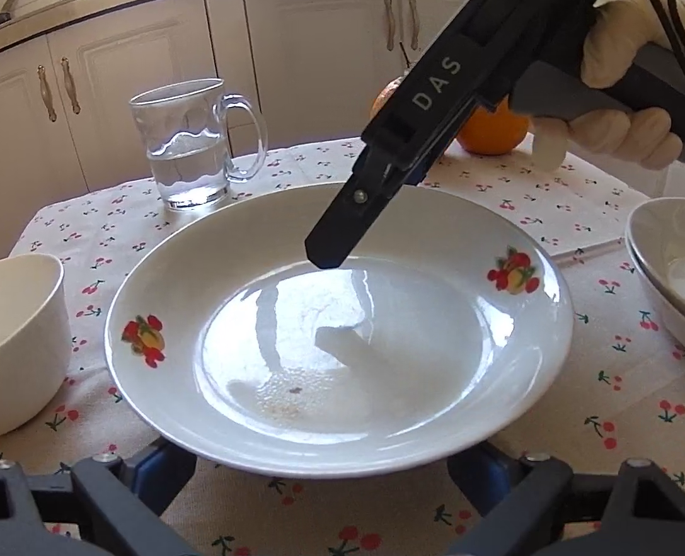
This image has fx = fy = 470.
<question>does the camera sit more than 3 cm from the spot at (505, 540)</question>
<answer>yep</answer>
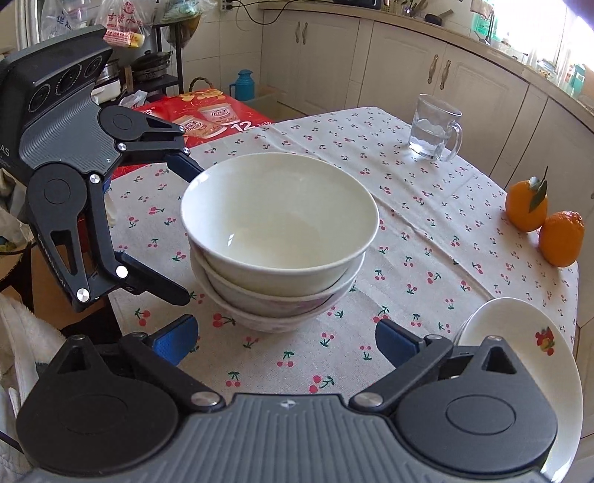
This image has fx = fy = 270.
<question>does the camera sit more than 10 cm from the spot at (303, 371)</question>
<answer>yep</answer>
